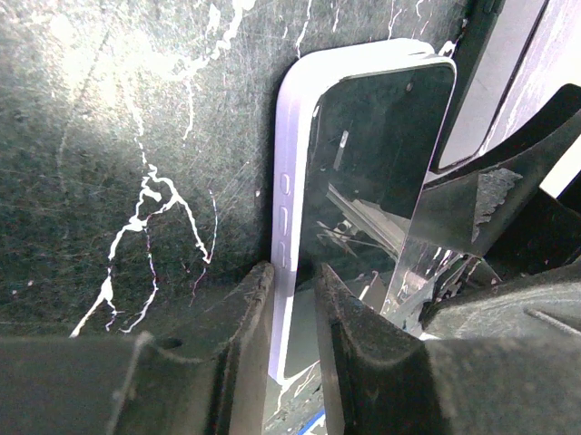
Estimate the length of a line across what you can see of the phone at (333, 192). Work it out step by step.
Actual size: about 14.5 cm
Opposite edges: (275, 380), (381, 42)
Size in the image = sqrt((381 - 275)^2 + (380 - 42)^2) = 354 px
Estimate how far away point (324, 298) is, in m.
0.11
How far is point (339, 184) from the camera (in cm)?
13.1
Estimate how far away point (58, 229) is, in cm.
8.2
